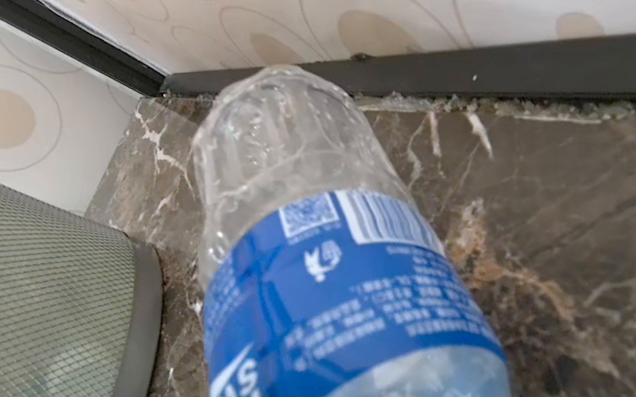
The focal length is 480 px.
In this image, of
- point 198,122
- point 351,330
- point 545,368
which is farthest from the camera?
point 198,122

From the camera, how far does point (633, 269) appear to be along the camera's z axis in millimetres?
98

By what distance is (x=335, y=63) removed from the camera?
0.29m

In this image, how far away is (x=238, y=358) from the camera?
9.1 cm

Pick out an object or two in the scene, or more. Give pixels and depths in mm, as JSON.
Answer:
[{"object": "blue-labelled bottle", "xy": [348, 304], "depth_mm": 85}]

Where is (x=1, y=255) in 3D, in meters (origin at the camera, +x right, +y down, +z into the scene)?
(-0.151, 0.026, 0.266)

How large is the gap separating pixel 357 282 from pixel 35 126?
59.5cm

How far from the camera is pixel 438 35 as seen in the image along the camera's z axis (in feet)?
0.69

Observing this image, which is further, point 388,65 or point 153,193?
point 153,193

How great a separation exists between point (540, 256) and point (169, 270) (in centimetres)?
25.1

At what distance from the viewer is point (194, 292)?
11.02 inches

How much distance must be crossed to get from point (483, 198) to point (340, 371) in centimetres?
8.2

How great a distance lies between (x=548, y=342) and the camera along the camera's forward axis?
0.356 ft

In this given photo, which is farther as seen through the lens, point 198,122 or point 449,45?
point 198,122

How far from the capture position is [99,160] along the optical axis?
0.62 metres

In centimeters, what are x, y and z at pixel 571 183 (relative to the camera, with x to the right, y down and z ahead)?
(6.8, -0.4, 11.8)

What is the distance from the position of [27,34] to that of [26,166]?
0.433 ft

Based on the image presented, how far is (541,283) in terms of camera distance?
0.377 ft
